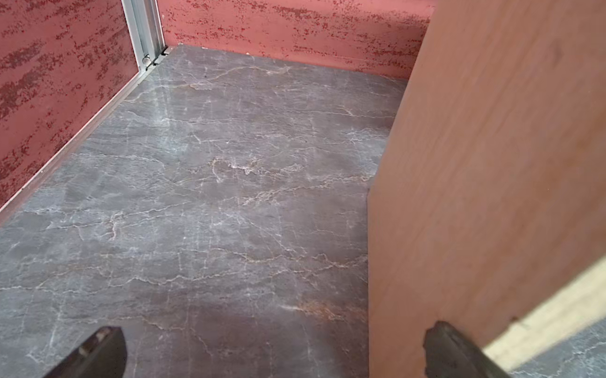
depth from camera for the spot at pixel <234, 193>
Along the camera's viewing axis, the spot at pixel <234, 193> is 0.253 meters out.
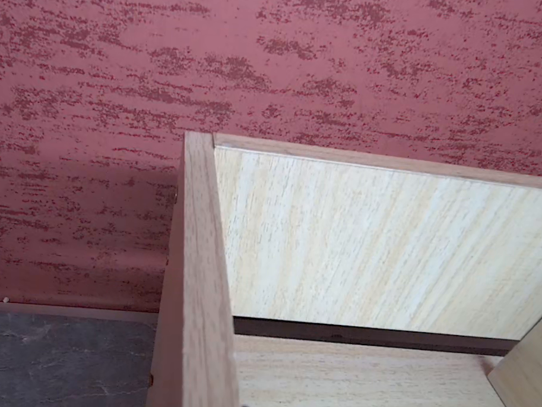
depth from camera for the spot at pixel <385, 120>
Along the camera's viewing axis, the spot at pixel <385, 120> is 0.447 meters out.
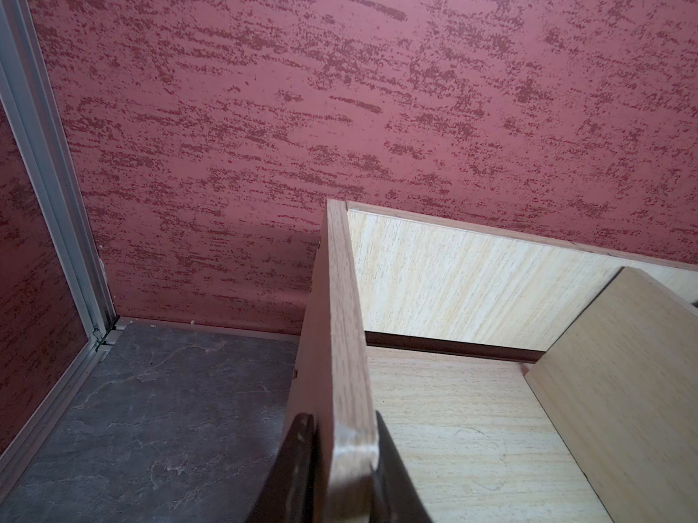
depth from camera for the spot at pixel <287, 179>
Along the camera's viewing axis, the spot at pixel <287, 179> is 0.400 meters out.
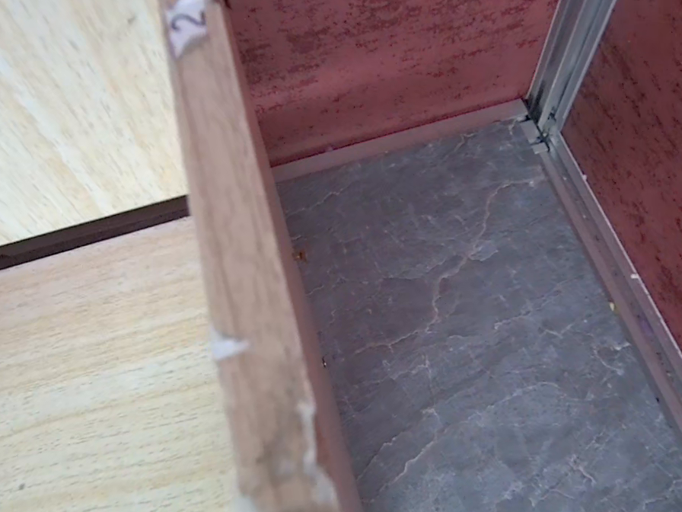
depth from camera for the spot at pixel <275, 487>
Along the camera's viewing axis, the spot at pixel <275, 487> is 0.056 meters out.
